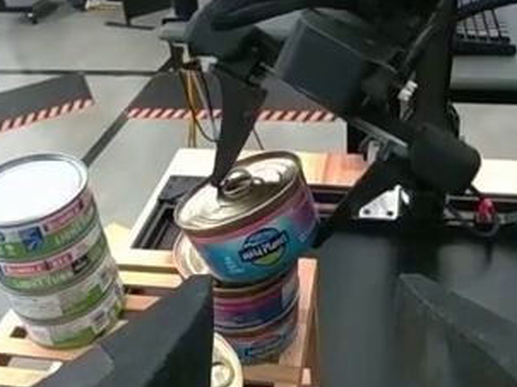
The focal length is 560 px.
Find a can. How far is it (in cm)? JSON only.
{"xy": [245, 221], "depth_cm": 33.3}
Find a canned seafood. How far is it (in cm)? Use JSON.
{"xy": [67, 333], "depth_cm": 41.9}
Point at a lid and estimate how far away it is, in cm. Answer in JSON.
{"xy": [29, 187], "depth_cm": 38.8}
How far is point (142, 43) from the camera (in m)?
3.589
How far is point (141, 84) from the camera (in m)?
3.106
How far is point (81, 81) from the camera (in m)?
3.226
